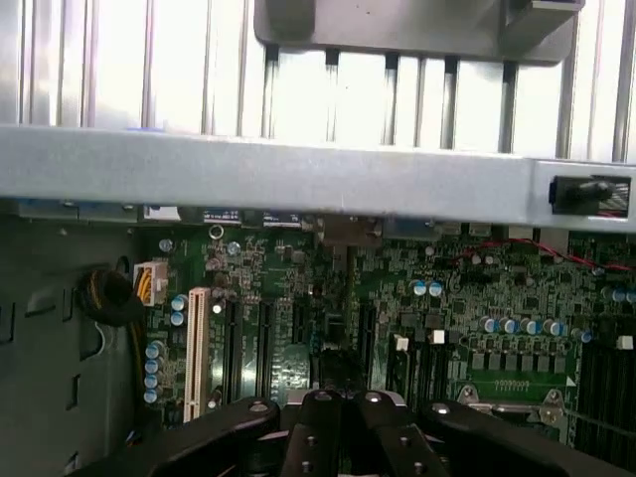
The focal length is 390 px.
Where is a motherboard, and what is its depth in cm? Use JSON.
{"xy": [473, 315], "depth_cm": 24.4}
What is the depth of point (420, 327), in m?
0.241
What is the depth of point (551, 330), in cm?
23.7
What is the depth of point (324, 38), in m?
0.250
